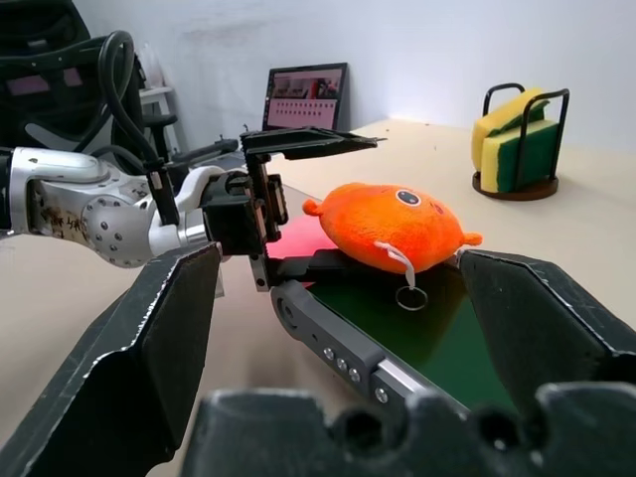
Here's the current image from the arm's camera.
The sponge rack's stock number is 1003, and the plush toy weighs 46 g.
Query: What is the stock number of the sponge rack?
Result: The sponge rack's stock number is 1003.
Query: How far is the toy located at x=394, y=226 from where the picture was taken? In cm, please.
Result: 23.8 cm
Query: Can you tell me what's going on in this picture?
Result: A white robot arm with a black gripper reaches toward a dark green surface holding an orange plush toy, on a pale table with sponges in a rack behind it.
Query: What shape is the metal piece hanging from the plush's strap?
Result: It is a round ring.
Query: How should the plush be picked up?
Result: Gently, around its soft body
